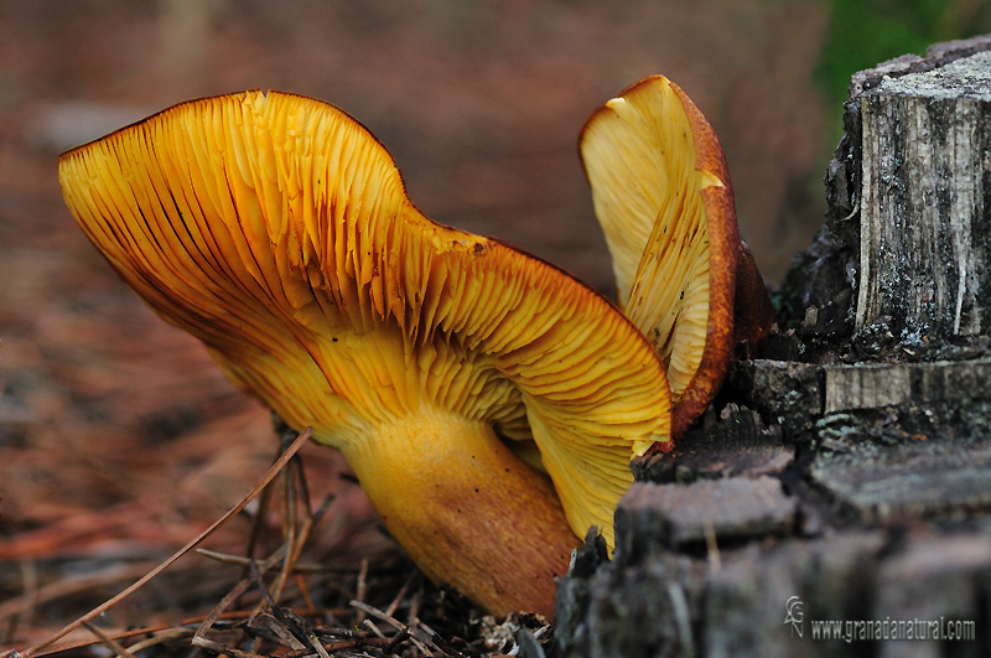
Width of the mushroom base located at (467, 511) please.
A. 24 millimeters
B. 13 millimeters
A.
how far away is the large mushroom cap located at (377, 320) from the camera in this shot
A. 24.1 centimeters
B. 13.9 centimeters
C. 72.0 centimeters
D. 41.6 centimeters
B.
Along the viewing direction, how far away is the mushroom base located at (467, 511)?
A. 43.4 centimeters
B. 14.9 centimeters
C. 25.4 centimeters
B.
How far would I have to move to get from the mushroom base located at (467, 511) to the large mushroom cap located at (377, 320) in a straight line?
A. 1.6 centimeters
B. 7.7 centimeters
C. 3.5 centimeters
C.
